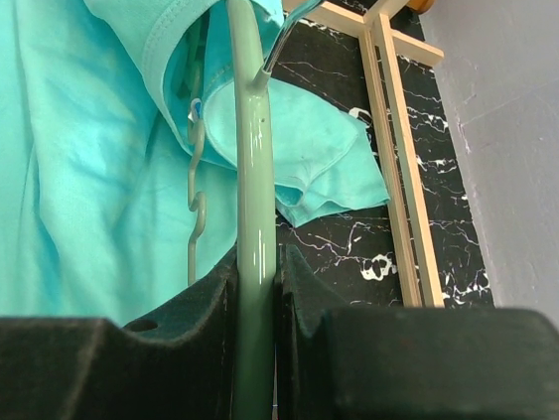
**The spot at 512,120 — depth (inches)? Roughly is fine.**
19 inches

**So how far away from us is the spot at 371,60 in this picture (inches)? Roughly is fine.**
18 inches

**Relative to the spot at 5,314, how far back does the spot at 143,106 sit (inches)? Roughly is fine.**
3 inches

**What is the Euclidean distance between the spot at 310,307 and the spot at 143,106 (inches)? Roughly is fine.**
9 inches

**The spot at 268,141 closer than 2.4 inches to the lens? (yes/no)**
no

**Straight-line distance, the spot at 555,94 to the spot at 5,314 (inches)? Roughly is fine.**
22 inches

